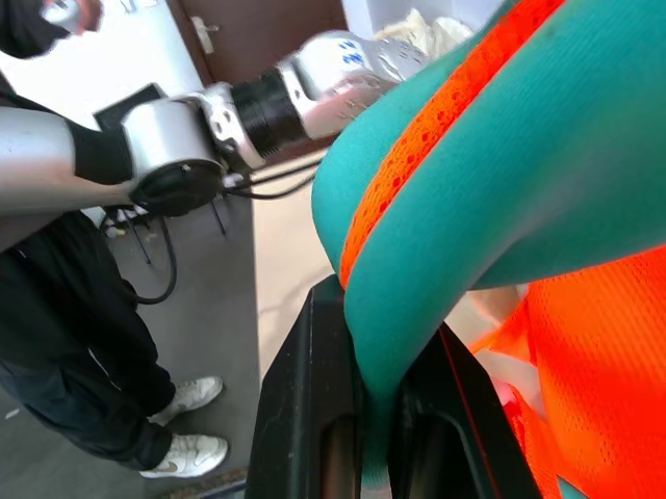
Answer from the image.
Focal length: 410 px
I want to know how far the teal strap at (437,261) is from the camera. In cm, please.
5.5

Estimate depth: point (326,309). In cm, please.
7.3

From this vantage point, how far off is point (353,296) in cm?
6.2

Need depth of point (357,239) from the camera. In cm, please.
6.4

